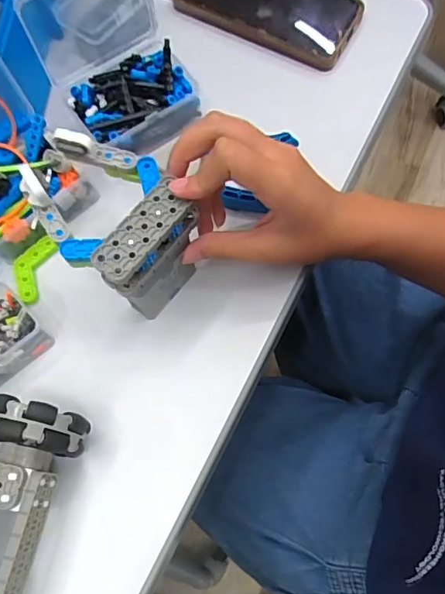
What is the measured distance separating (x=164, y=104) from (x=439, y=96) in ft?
2.953

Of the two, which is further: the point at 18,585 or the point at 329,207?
the point at 329,207

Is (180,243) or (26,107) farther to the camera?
(26,107)

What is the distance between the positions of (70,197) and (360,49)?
0.273m

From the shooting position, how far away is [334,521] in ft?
1.331

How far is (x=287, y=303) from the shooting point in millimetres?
350

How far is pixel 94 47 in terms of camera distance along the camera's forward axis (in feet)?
1.468

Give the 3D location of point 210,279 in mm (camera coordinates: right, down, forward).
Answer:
(-7, -8, 365)

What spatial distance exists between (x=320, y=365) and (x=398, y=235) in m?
0.329

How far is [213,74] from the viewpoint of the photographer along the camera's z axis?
46.6 centimetres

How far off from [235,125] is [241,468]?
317 mm

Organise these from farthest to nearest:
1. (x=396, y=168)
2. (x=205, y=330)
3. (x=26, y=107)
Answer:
(x=396, y=168) > (x=26, y=107) > (x=205, y=330)

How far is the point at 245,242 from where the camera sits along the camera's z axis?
0.330 meters

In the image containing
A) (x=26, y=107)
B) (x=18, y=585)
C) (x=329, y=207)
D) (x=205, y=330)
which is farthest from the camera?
(x=26, y=107)

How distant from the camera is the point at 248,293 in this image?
36.0cm

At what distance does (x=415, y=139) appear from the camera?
3.549 ft

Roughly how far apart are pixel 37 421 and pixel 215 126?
7.79 inches

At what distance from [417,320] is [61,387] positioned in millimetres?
355

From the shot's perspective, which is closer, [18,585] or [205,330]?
[18,585]

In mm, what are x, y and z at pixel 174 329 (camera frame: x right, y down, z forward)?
(-34, 29, 354)

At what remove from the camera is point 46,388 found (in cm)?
33.9

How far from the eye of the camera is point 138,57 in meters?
0.428

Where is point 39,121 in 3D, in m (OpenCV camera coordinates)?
(-0.132, -0.121, 0.404)
